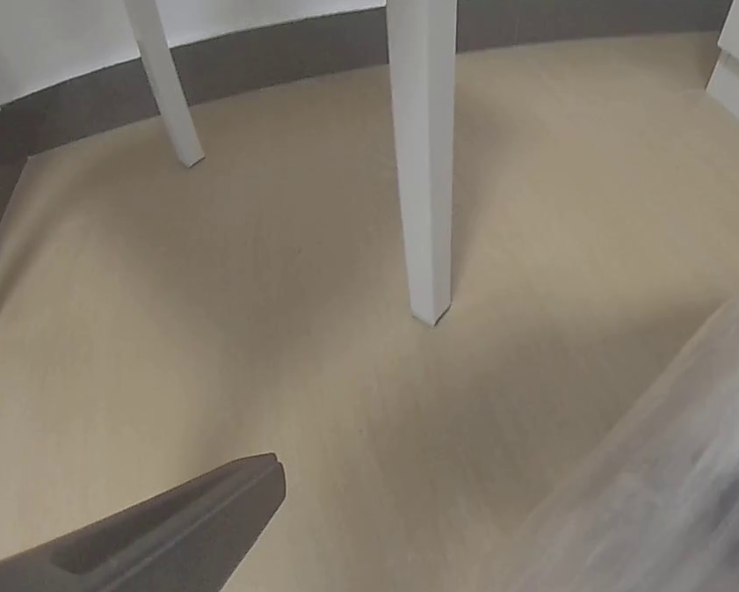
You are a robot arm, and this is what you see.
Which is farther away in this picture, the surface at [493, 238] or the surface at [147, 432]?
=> the surface at [493, 238]
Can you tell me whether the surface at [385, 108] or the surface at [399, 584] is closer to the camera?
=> the surface at [399, 584]
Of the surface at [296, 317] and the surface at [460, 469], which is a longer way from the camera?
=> the surface at [296, 317]
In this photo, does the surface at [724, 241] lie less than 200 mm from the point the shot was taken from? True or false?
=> false
